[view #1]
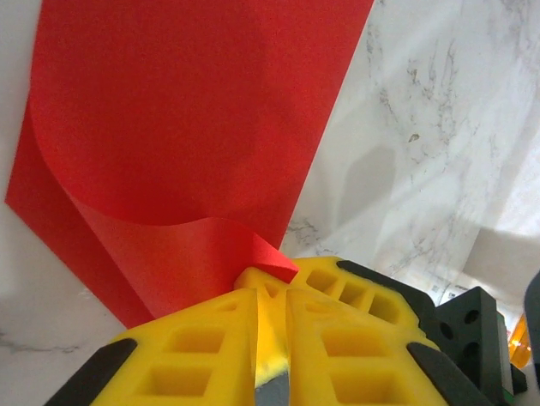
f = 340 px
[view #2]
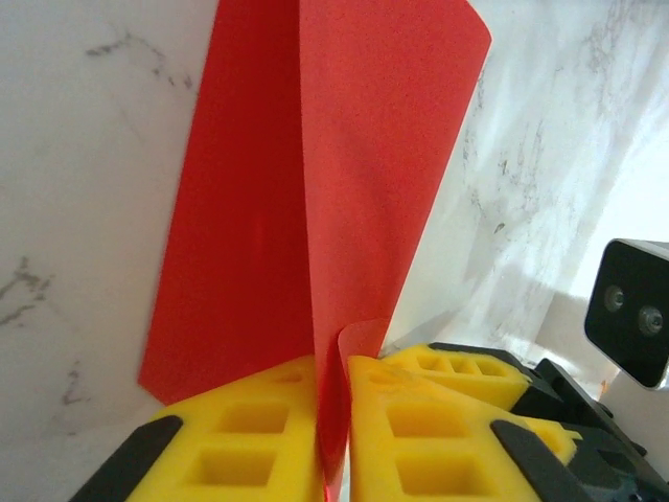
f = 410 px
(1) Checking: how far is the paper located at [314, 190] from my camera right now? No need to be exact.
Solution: I'd say 86 millimetres.
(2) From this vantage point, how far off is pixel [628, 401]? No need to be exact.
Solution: 145 millimetres.
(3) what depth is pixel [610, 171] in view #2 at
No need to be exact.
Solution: Roughly 593 millimetres from the viewpoint.
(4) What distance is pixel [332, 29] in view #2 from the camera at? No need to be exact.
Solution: The camera is 77 millimetres from pixel [332, 29] in view #2.
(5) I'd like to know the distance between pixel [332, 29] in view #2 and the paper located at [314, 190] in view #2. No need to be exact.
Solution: My estimate is 31 millimetres.
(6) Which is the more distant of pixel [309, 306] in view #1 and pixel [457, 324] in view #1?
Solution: Pixel [457, 324] in view #1 is deeper.
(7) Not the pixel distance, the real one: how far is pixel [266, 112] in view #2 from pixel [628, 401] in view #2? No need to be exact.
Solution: I get 159 millimetres.
